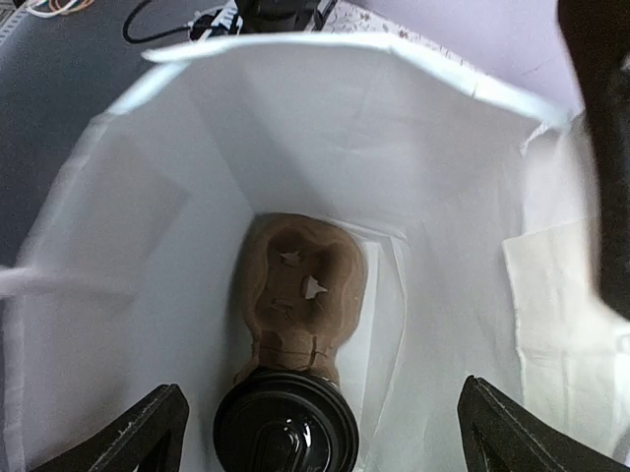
Please compute the straight-line distance between the surface at [579, 181] and the surface at [484, 41]. A rough figure will do.
549 mm
In terms of distance to the camera, which is greater: the surface at [58, 144] or the surface at [484, 41]?
the surface at [484, 41]
Which is nearer in depth, the surface at [386, 27] or the surface at [579, 181]?
the surface at [579, 181]
Compare the depth of the surface at [156, 432] and the surface at [563, 50]. Which is farther?
the surface at [563, 50]
How distant is the surface at [538, 446] from the surface at [386, 27]? A rough figure will do.
530 mm
For this image, determine the depth of the surface at [538, 446]. A rough figure will do.
51 mm
I want to know how far the surface at [58, 144] is from the surface at [156, 432]. A rough figure will do.
369 mm
